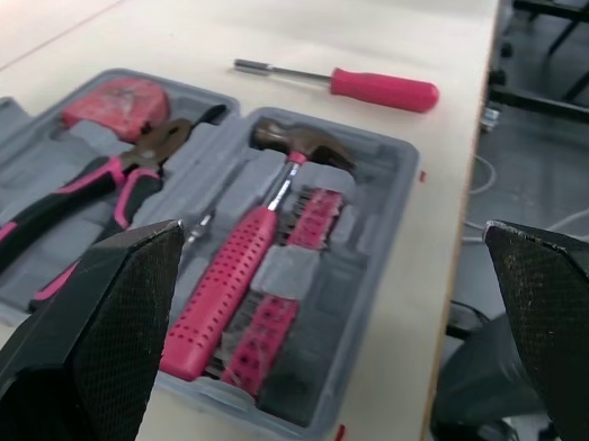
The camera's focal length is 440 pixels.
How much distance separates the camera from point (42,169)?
Approx. 27.3 centimeters

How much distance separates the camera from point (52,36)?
Approx. 41.1 centimeters

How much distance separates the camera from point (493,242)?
Approx. 10.0 centimeters

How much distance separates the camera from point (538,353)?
Approx. 8.2 centimeters

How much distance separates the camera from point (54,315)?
Approx. 6.2 centimeters

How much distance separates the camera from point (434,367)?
Approx. 21.2 centimeters

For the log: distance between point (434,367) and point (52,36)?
Approx. 43.1 centimeters

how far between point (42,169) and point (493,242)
Approx. 26.8 centimeters

